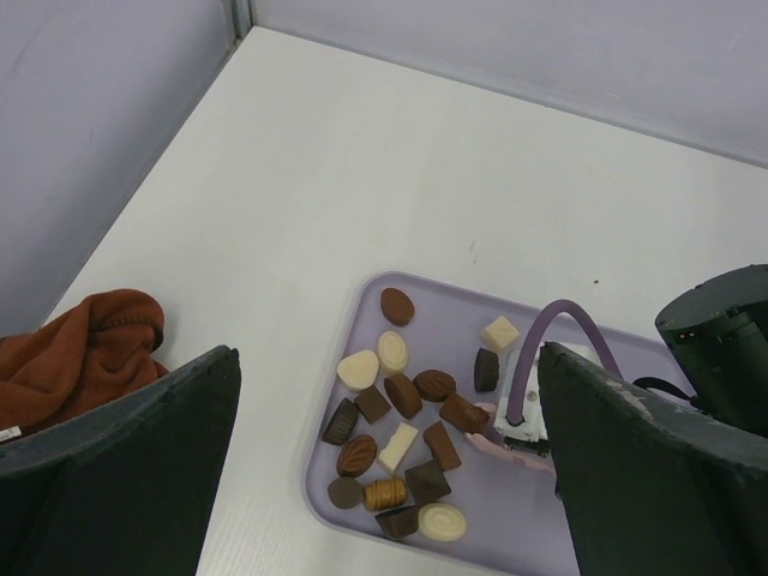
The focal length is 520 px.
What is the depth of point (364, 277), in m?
0.48
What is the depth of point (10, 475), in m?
0.06
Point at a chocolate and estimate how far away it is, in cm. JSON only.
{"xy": [355, 456], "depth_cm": 38.1}
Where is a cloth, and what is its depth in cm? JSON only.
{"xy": [70, 366], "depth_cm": 33.5}
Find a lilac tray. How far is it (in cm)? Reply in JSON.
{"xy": [515, 543], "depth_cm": 37.7}
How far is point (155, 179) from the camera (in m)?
0.51
